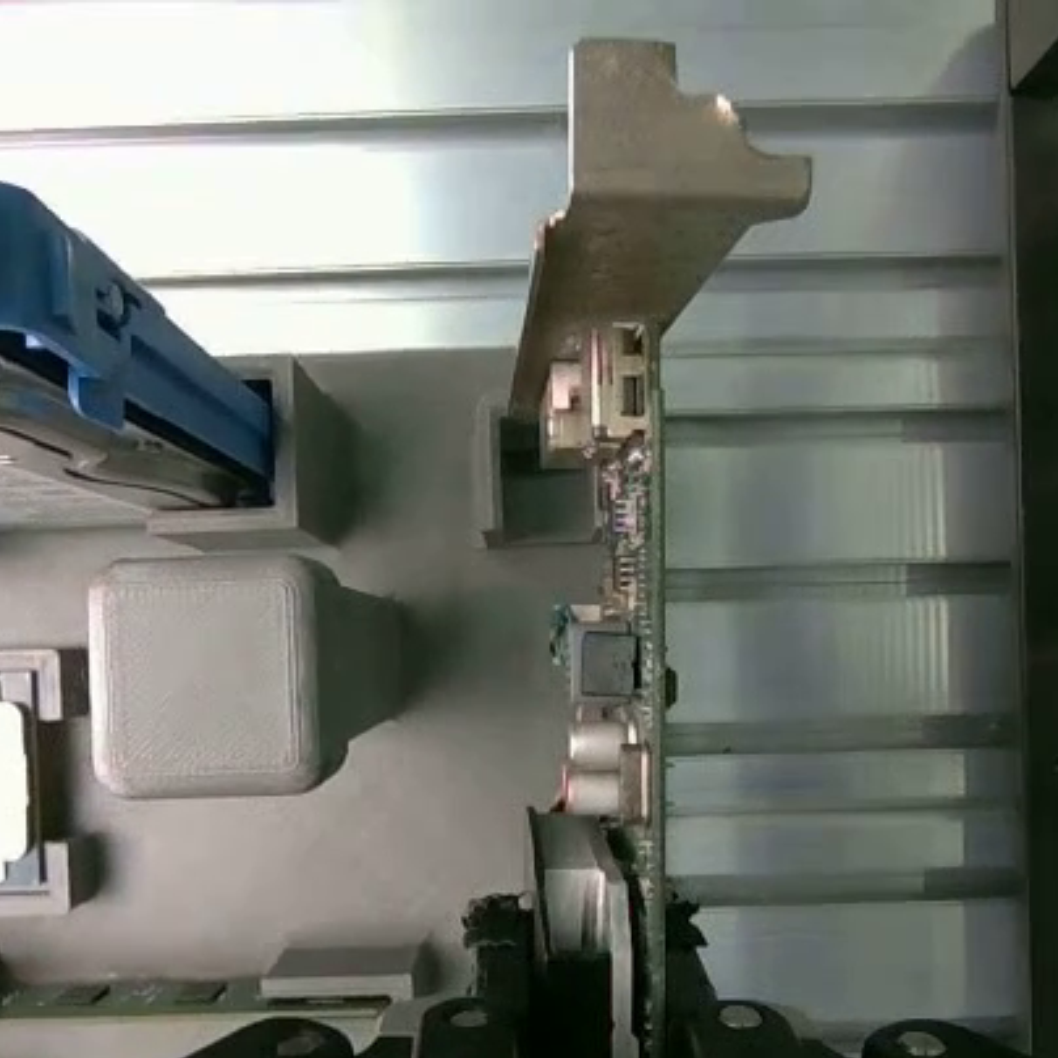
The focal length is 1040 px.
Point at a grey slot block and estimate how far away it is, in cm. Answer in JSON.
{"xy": [305, 970], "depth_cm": 24.6}
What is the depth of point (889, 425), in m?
0.263
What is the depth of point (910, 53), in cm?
26.1
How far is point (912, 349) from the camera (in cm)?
26.3
